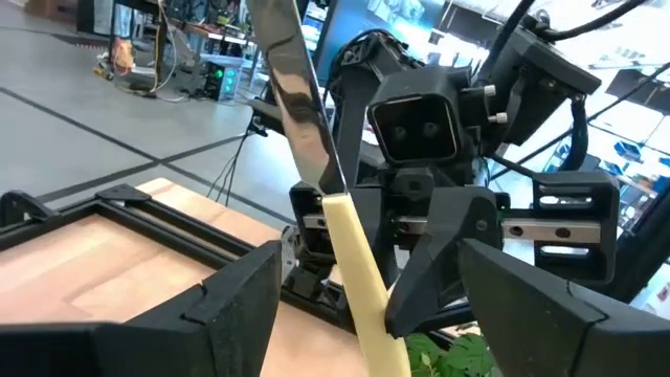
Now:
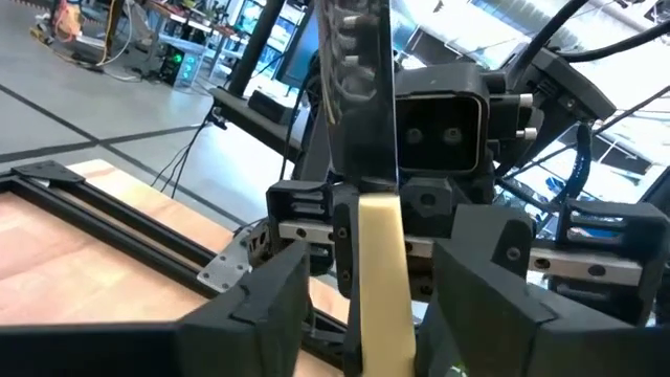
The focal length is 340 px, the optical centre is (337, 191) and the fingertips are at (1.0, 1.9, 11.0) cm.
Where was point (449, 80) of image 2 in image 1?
[419, 83]
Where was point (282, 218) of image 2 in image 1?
[305, 212]
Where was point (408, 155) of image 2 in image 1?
[398, 149]
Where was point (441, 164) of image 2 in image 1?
[426, 154]
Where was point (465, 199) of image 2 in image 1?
[448, 181]
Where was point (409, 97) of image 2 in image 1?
[386, 103]
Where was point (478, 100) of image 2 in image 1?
[442, 98]
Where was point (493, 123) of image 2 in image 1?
[465, 113]
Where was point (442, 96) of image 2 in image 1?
[411, 99]
